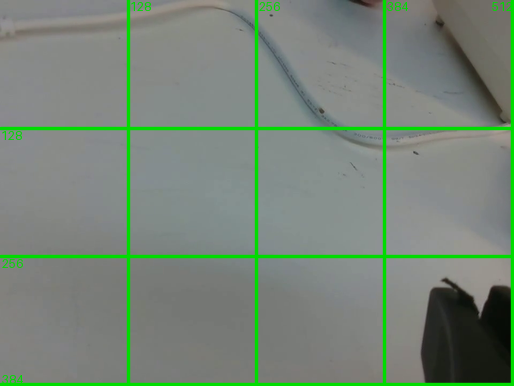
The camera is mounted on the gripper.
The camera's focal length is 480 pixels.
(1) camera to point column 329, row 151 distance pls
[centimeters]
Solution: Roughly 28.9 centimeters.
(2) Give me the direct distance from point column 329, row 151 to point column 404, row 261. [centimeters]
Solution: Roughly 8.1 centimeters.
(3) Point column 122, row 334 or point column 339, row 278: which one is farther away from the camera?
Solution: Point column 339, row 278.
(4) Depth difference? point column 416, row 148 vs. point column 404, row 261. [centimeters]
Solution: Roughly 7.2 centimeters.
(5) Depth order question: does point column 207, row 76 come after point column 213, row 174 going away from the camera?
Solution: Yes.
